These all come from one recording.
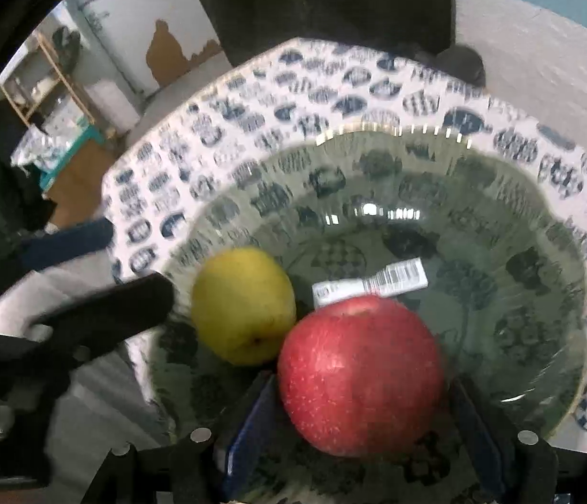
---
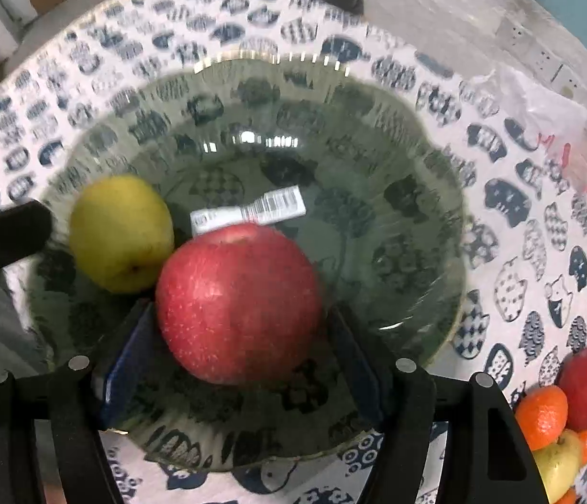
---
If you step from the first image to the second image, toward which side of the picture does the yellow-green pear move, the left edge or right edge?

Left edge

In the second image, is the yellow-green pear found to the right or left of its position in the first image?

Left

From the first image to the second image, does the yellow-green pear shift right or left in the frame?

Left

